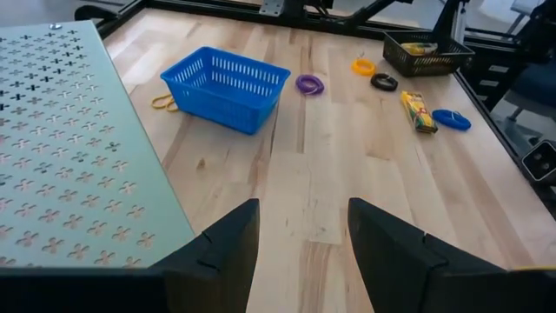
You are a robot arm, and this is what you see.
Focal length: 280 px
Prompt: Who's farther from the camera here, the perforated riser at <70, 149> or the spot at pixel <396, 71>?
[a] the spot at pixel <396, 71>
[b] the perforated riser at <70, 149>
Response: a

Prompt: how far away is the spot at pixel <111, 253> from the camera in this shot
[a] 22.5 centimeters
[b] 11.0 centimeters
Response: b

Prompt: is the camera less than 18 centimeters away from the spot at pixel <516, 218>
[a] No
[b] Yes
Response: a

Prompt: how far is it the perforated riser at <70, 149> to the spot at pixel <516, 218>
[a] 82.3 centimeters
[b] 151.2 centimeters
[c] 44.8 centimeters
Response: c

